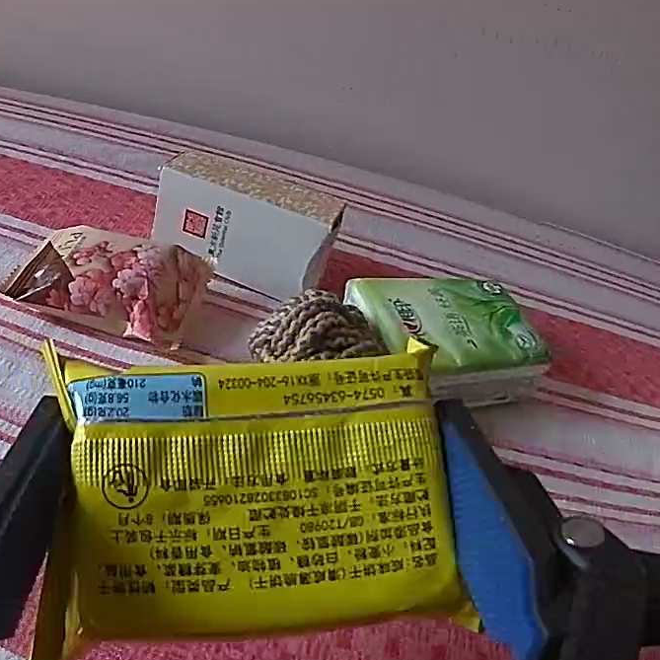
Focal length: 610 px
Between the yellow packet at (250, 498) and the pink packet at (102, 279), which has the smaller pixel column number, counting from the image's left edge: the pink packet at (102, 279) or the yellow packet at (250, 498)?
The pink packet
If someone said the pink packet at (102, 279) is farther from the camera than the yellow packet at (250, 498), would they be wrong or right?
Right
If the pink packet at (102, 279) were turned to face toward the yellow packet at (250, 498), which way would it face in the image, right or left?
Right
